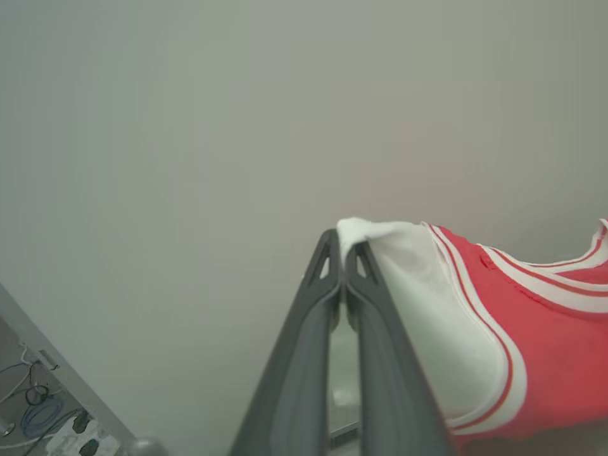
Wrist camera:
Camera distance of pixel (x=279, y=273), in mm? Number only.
399
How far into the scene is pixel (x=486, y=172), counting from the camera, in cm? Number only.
38.9
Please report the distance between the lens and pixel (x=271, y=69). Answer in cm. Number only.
30.5
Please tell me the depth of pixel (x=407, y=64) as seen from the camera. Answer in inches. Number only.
12.7
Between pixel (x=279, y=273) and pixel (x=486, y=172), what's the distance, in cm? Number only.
30.5
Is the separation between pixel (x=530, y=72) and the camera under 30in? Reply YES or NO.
YES
